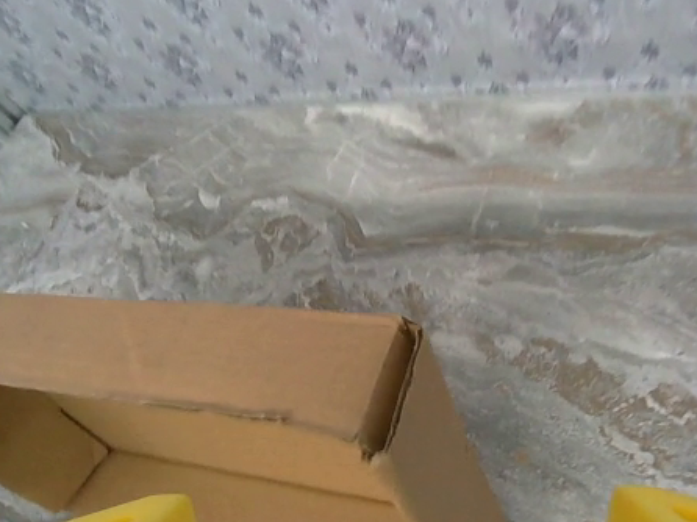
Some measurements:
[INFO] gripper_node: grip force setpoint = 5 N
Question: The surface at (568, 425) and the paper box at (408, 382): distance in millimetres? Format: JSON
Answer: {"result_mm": 168}

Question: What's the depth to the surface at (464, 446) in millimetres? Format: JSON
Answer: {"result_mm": 228}

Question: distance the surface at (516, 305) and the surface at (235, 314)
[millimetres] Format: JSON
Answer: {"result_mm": 198}

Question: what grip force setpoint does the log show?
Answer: The grip force setpoint is 5 N.

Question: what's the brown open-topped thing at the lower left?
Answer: a cardboard box

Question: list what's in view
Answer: An open cardboard box, a marbled grey and brown surface, a floral-patterned surface along the top, and two yellow gripper tips.

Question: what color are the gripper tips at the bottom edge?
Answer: yellow

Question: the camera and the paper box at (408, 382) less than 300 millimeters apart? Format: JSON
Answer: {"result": true}

